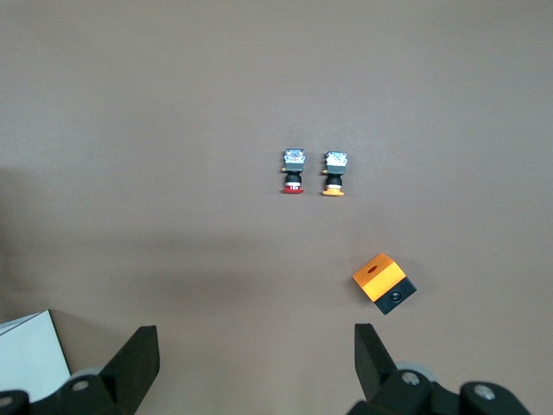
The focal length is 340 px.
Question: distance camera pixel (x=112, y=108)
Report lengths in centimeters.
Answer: about 60.8 cm

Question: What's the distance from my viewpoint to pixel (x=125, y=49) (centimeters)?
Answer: about 59.9 cm

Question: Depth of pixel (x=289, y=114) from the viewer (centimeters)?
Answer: about 61.0 cm

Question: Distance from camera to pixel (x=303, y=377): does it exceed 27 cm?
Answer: yes

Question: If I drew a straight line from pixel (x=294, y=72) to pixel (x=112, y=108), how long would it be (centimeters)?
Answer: about 33.8 cm

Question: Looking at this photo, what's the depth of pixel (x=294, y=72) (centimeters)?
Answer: about 60.4 cm

